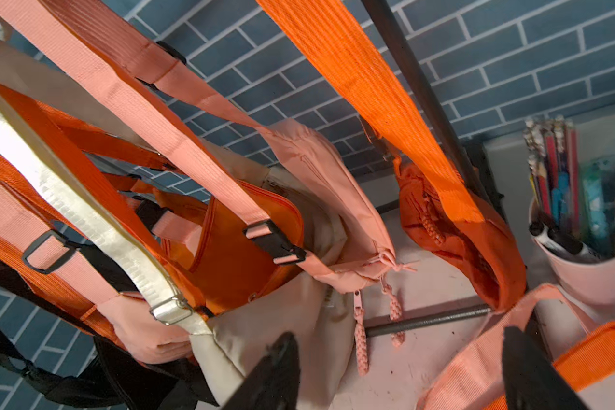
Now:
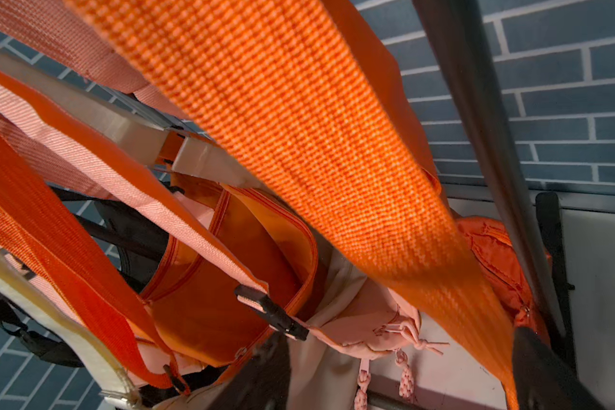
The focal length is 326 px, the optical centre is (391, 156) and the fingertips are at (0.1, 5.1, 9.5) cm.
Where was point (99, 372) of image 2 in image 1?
[150, 285]
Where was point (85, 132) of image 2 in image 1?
[136, 91]
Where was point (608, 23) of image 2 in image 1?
out of view
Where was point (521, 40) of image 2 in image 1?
[418, 20]
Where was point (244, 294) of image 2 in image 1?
[250, 230]
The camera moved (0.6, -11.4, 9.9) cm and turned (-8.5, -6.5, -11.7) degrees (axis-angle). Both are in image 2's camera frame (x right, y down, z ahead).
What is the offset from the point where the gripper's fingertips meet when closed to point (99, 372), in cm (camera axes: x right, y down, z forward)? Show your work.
In image 1: (150, 285)
Lens distortion: small
Corrected for the turn = (150, 285) rotated by (8.5, 6.5, 11.7) degrees = (196, 183)
Shift in y = 183 - 372 = -189 px
Pixels from centre = 183 - 156 = 27 px
Depth = (focal length · move down - pixels from centre · move ahead) / shift = (326 · (-11.4) - 27 · 9.9) / (-189) = (-3716.4 - 267.3) / (-189) = -3983.7 / (-189) = 21.1 cm
Right of the camera ≈ -19.1 cm
Down from the camera ≈ 13.1 cm
Offset = (right, down, depth) - fingertips = (-19.1, 13.1, 21.1) - (0.1, 5.1, 9.5) = (-19.2, 8.0, 11.6) cm
Between the fingers? no
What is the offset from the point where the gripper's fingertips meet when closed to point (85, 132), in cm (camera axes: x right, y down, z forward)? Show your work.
In image 1: (136, 91)
Lens distortion: small
Corrected for the turn = (136, 91) rotated by (8.5, 6.5, 11.7) degrees = (202, 0)
Shift in y = 0 - 132 = -132 px
Pixels from centre = 0 - 156 = -156 px
Depth = (focal length · move down - pixels from centre · move ahead) / shift = (326 · (-11.4) - (-156) · 9.9) / (-132) = (-3716.4 - (-1544.4)) / (-132) = -2172 / (-132) = 16.5 cm
Right of the camera = (x - centre x) · depth / focal length = (85 - 391) · 16.5 / 326 = -15.5 cm
Down from the camera = (y - centre y) · depth / focal length = (132 - 156) · 16.5 / 326 = -1.2 cm
Offset = (right, down, depth) - fingertips = (-15.5, -1.2, 16.5) - (0.1, 5.1, 9.5) = (-15.6, -6.3, 7.0) cm
Between the fingers? no
